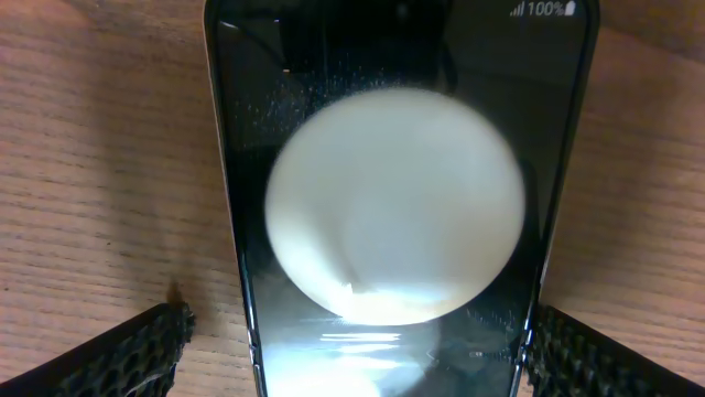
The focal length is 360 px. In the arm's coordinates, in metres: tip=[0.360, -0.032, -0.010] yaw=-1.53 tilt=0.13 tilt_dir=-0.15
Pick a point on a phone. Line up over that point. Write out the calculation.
Phone: pixel (498, 53)
Going straight down, the gripper lands at: (351, 325)
Gap right in the image ≈ 0.029 m
Gap up in the image ≈ 0.067 m
Image right, in the arm's axes = (cos(yaw), sin(yaw)) = (cos(-1.53), sin(-1.53)) = (0.041, -0.999)
Image up, in the arm's axes = (-sin(yaw), cos(yaw)) = (0.999, 0.041)
Move = gap right · image right + gap up · image up = 0.029 · (0.041, -0.999) + 0.067 · (0.999, 0.041) = (0.068, -0.026) m
New position = tip + move = (0.360, -0.032) + (0.068, -0.026) = (0.428, -0.058) m
Length of the move = √(0.068² + (-0.026)²) = 0.073 m
Lined up already (within 0.02 m)? 0.073 ≥ 0.02, so no
